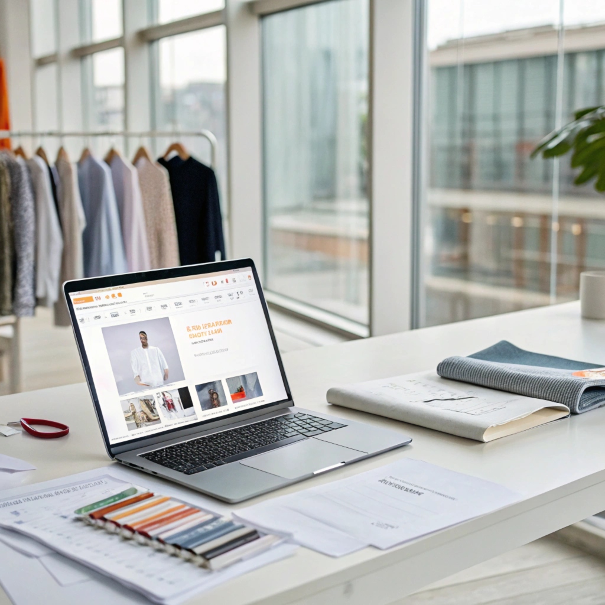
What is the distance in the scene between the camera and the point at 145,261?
120 inches

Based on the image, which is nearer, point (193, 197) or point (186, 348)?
point (186, 348)

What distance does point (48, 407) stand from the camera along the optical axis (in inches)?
49.3

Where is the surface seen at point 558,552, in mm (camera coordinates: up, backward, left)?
(-693, -2145, -709)

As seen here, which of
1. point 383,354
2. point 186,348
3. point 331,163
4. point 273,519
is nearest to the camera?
point 273,519

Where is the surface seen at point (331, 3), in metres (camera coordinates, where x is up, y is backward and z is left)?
(1.39, -3.60, -0.14)

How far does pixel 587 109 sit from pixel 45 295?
201cm

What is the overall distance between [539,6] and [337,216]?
4.57 ft

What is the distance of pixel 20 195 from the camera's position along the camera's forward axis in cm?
289

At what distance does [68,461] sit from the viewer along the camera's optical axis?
3.35 ft

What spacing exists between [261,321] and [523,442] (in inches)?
16.7

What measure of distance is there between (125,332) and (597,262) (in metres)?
2.10

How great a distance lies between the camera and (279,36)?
4023 mm

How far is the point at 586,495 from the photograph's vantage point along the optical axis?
941mm

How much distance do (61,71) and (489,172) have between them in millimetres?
4435

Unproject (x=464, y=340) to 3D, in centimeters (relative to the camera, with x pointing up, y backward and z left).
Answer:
(-8, -169, -35)

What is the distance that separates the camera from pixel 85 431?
1139mm

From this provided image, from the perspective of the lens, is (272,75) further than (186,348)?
Yes

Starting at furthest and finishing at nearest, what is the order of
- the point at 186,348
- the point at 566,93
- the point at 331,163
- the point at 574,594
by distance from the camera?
the point at 331,163
the point at 566,93
the point at 574,594
the point at 186,348

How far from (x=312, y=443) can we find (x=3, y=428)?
0.47 metres

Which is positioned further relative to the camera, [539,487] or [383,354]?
[383,354]

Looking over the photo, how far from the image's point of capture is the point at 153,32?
16.1 ft

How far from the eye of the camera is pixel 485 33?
2.92m
